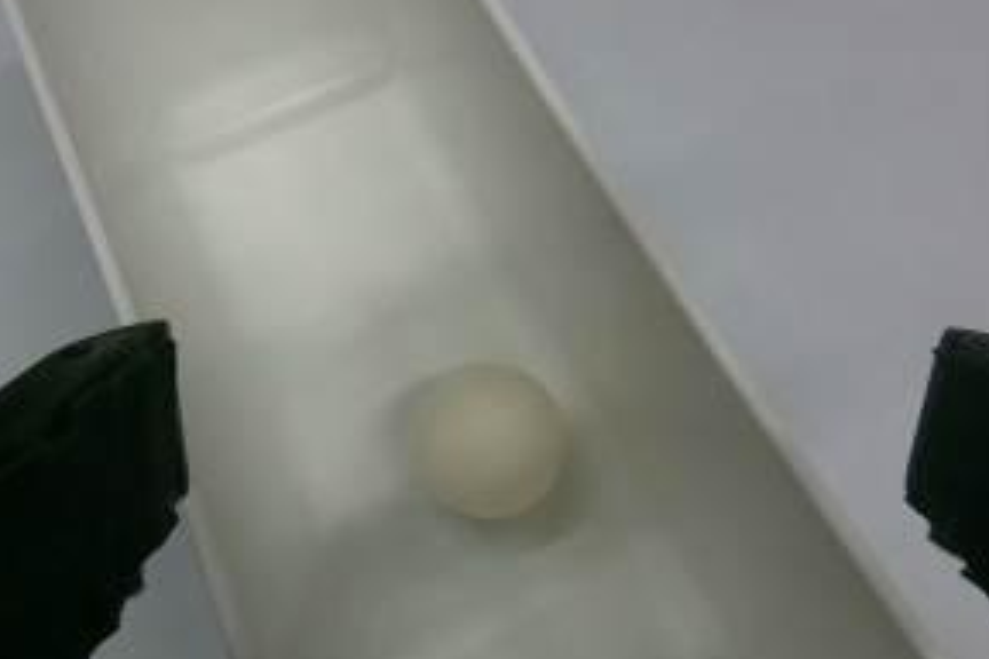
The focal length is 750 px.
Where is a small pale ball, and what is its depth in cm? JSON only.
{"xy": [489, 441], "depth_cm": 19.2}
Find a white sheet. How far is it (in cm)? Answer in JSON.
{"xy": [863, 121], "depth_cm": 25.5}
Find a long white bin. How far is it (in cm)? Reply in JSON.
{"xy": [643, 259], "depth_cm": 14.0}
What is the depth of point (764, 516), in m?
0.14
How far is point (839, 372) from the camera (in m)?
0.23
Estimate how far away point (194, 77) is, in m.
0.25
